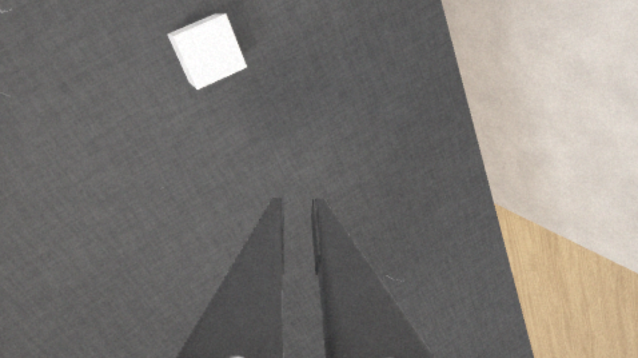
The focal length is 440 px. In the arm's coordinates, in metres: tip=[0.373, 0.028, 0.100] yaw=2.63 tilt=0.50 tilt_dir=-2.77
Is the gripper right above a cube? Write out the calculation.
Cube: at (207, 50)
Going straight down, the gripper lands at: (219, 126)
Gap right in the picture ≈ -0.013 m
Gap up in the picture ≈ 0.049 m
Picture right, in the arm's axes = (cos(yaw), sin(yaw)) = (cos(2.63), sin(2.63)) = (-0.872, 0.490)
Picture up, in the arm's axes = (-sin(yaw), cos(yaw)) = (-0.490, -0.872)
Move = gap right × picture right + gap up × picture up = -0.013 × (-0.872, 0.490) + 0.049 × (-0.490, -0.872) = (-0.013, -0.049) m
Goal = tip + move = (0.373, 0.028) + (-0.013, -0.049) = (0.360, -0.021) m
Distance to move = √((-0.013)² + (-0.049)²) = 0.051 m
Lined up (within 0.02 m)? 0.051 ≥ 0.02, so no
